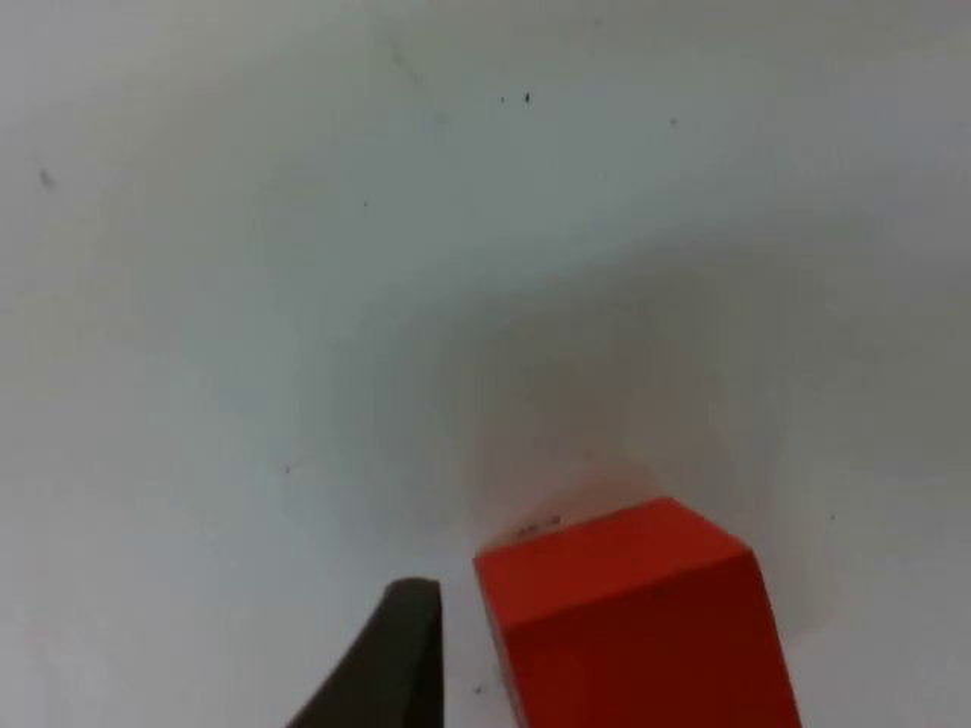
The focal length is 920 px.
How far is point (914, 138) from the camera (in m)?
0.216
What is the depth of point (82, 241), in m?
0.189
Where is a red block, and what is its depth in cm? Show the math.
Location: (631, 615)
Opposite edges: (507, 674), (768, 602)
Apparent span = √((768 - 507)² + (674 - 602)²) = 271 px
Real span ≈ 4.9 cm
Depth = focal length × real span / apparent span = 920 × 4.9 / 271 = 16.6 cm
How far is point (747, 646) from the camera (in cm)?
16.7
